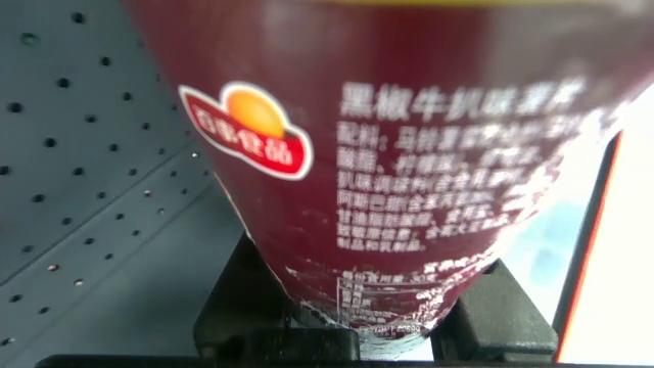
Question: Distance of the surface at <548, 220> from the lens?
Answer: It's about 268 mm away.

